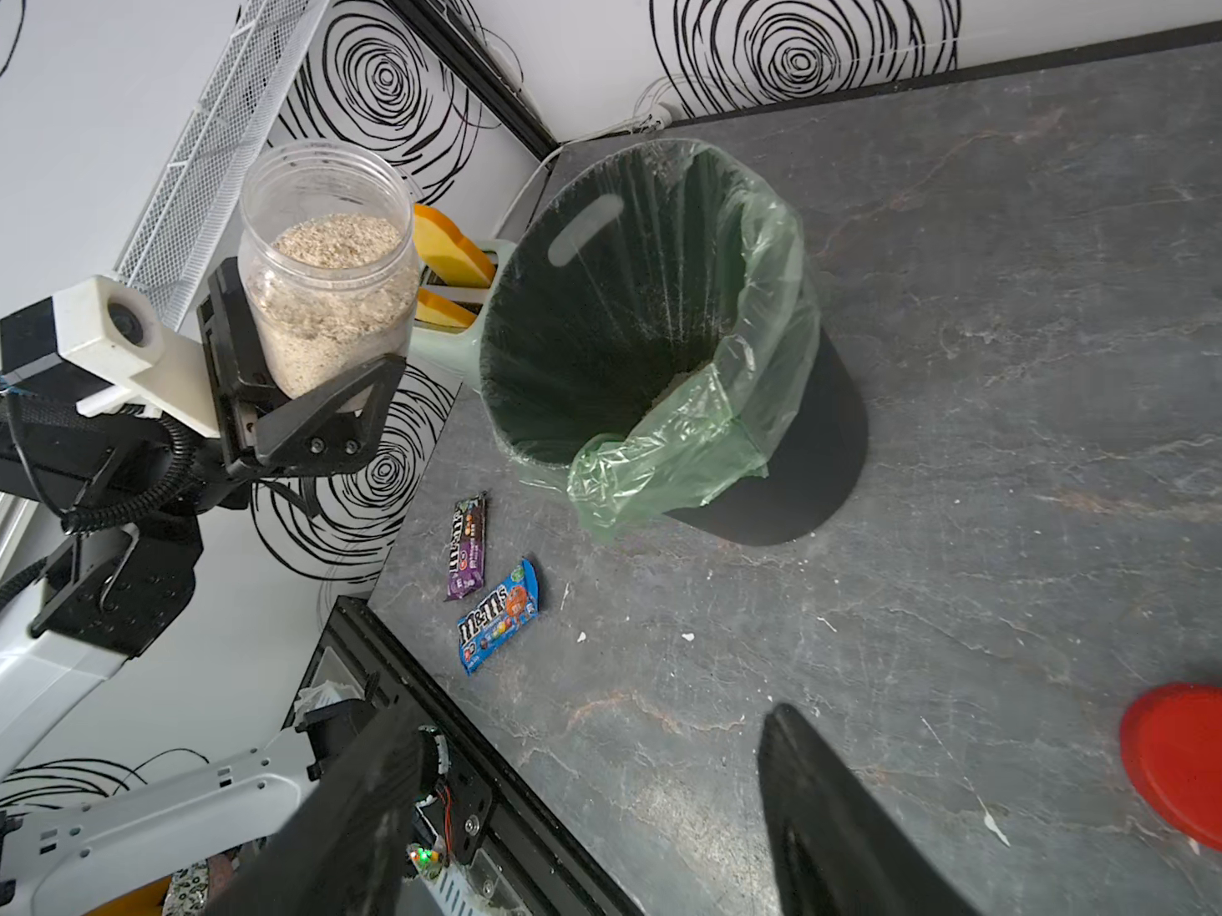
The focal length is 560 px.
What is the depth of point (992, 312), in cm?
41.9
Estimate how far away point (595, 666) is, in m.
0.53
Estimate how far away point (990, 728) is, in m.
0.34
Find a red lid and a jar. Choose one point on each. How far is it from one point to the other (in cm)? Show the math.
Red lid: at (1220, 764), depth: about 26.8 cm
Jar: at (330, 316), depth: about 25.2 cm
Gap in the image plane: about 46.3 cm
Depth gap = 26.8 - 25.2 = 1.6 cm
Straight-line distance = sqrt(gap in the image plane^2 + depth gap^2) = sqrt(46.3^2 + 1.6^2) = 46.3 cm
